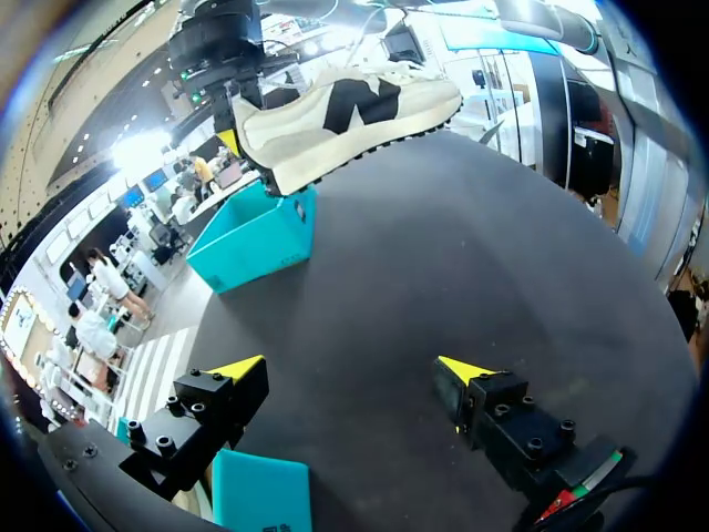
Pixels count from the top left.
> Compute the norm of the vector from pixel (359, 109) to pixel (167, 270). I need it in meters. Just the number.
5.24
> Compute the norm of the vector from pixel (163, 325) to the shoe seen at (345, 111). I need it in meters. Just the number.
3.33
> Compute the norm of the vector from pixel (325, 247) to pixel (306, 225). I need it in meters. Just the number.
0.08
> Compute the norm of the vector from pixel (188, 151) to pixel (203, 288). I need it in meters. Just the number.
4.97
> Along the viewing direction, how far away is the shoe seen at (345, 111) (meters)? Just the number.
0.18
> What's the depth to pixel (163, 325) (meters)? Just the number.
2.27
